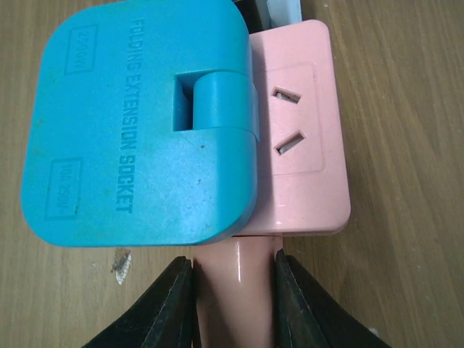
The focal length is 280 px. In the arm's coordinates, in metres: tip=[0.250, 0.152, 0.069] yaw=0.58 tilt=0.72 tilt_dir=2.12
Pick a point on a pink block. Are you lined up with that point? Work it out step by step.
Pink block: pixel (303, 195)
Spot straight below the gripper: (234, 272)
Offset right in the image: about 0.017 m
Offset up in the image: about 0.020 m
Image right, in the arm's axes = (cos(yaw), sin(yaw)) = (cos(0.58), sin(0.58)) = (0.836, 0.548)
Image up, in the arm's axes = (-sin(yaw), cos(yaw)) = (-0.548, 0.836)
Move = offset right * image right + offset up * image up = 0.017 * (0.836, 0.548) + 0.020 * (-0.548, 0.836) = (0.003, 0.026) m
Target = tip + move = (0.250, 0.152) + (0.003, 0.026) = (0.253, 0.178) m
Length of the move = sqrt(0.003^2 + 0.026^2) = 0.026 m
Lined up (within 0.02 m)? 0.026 >= 0.02, so no
